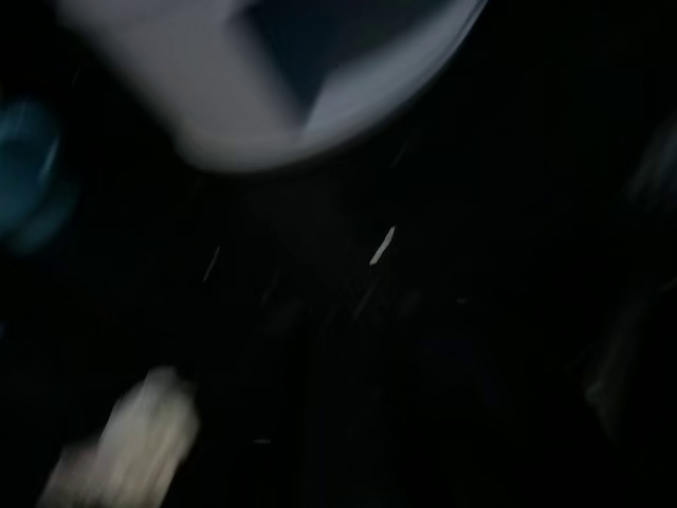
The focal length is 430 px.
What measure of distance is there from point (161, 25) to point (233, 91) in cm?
4.3

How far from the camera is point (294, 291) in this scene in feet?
0.716

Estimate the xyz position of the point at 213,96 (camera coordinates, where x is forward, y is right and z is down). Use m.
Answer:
(0.232, -0.070, -0.084)

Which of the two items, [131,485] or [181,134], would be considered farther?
[181,134]

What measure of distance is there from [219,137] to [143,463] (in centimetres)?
18.2

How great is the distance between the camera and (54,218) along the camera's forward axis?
30.9 centimetres

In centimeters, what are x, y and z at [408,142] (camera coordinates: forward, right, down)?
(24.1, 3.7, -6.2)

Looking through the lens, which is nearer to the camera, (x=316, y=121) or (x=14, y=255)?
(x=316, y=121)

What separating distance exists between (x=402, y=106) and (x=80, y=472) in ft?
0.778

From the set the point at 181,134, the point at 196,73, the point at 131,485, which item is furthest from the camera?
the point at 181,134

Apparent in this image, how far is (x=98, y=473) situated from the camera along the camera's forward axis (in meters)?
0.177

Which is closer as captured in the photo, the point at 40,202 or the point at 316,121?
the point at 316,121

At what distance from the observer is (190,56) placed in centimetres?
20.7

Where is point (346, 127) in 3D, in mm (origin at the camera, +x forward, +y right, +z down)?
(242, 2, -70)

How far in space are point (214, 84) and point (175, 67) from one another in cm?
2.1

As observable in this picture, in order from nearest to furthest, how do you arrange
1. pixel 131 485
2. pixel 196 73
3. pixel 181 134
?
pixel 131 485
pixel 196 73
pixel 181 134

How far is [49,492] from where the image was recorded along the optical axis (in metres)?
0.181

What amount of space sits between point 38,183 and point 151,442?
0.224 metres

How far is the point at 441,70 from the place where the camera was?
25.4 cm

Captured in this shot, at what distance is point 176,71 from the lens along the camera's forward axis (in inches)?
8.71

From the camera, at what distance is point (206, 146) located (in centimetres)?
28.0

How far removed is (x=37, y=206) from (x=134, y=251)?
0.317 ft

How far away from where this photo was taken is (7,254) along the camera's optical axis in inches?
12.03
